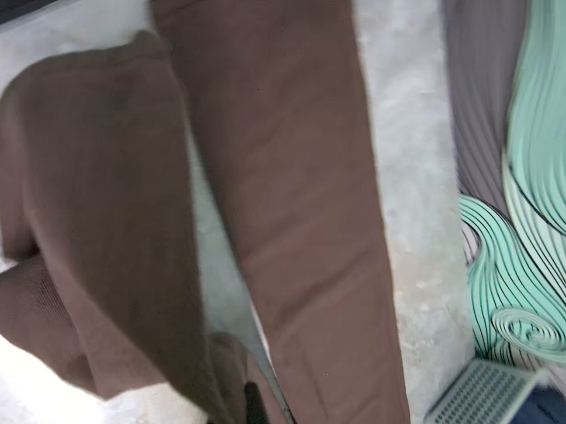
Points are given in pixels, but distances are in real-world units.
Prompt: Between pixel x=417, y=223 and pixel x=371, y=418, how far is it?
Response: 0.318 m

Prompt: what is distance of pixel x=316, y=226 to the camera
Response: 0.365 m

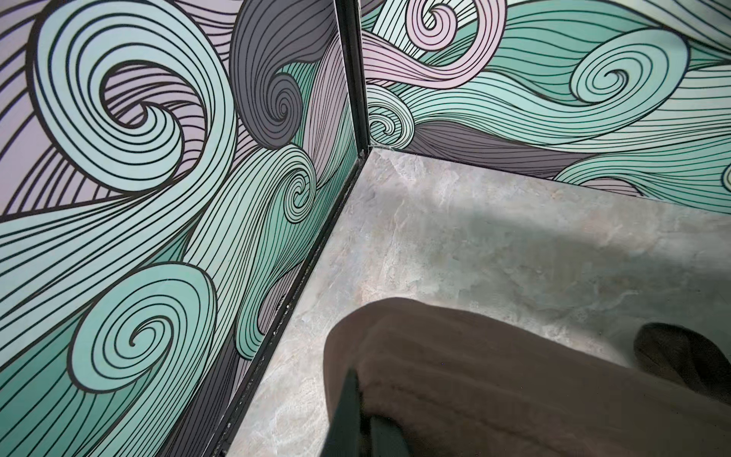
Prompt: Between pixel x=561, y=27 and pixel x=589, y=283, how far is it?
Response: 0.382 m

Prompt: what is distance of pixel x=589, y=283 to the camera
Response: 0.435 m

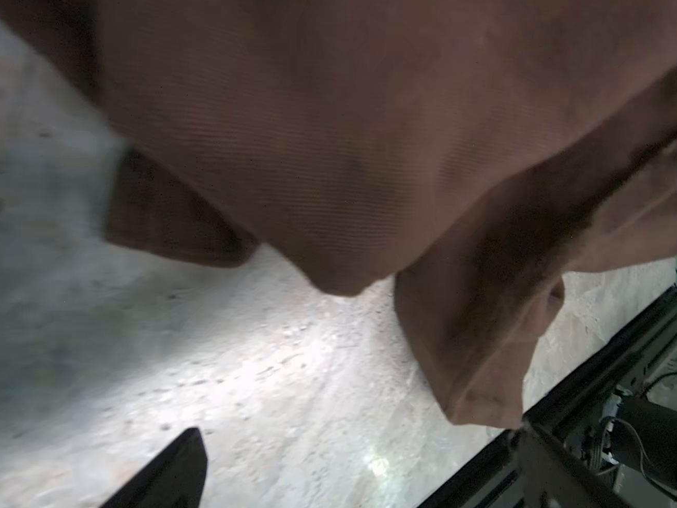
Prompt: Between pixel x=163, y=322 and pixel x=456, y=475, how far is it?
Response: 0.210 m

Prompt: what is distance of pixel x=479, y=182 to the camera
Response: 0.106 m

